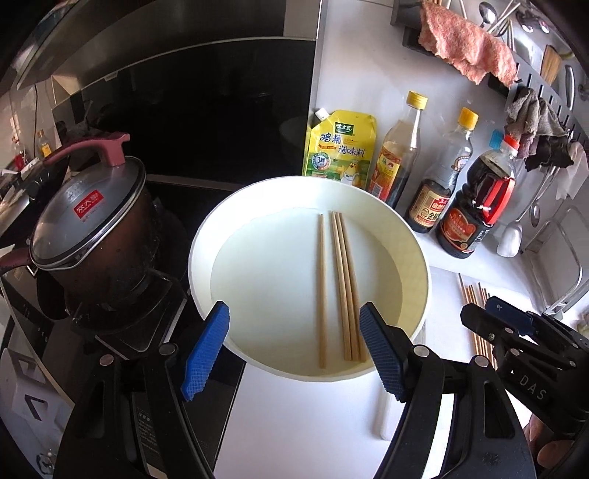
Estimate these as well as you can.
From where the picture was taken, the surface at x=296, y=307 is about 26.1 centimetres away.
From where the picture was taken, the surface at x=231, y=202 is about 29.9 centimetres away.
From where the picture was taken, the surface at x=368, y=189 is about 40.5 centimetres away.
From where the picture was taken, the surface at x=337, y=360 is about 22.2 centimetres away.
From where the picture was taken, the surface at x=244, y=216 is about 33.5 centimetres away.
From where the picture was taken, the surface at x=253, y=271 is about 28.9 centimetres away.
